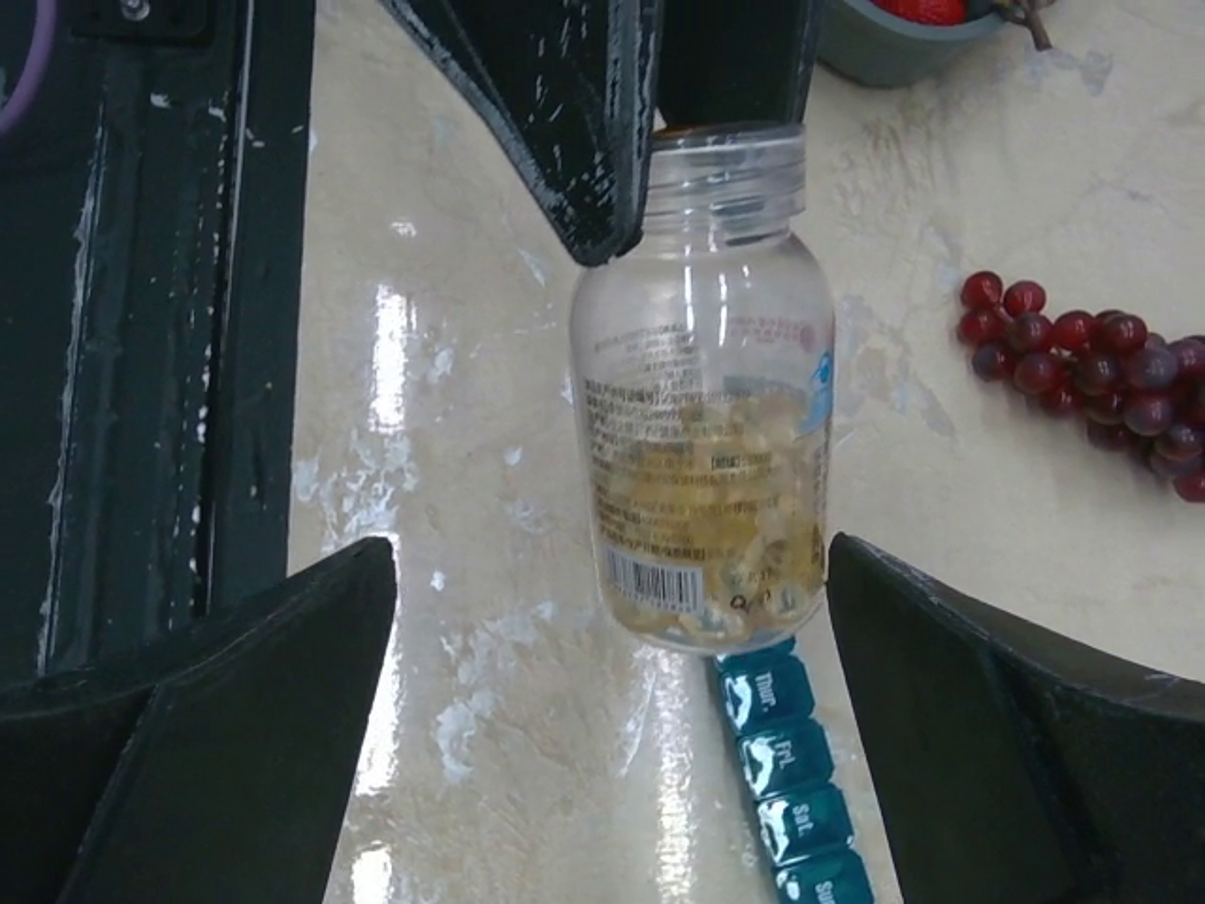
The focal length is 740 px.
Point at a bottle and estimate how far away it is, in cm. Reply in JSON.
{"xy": [701, 334], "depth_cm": 12.1}
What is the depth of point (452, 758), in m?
0.341
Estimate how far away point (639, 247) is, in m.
0.121
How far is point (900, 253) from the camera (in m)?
0.406
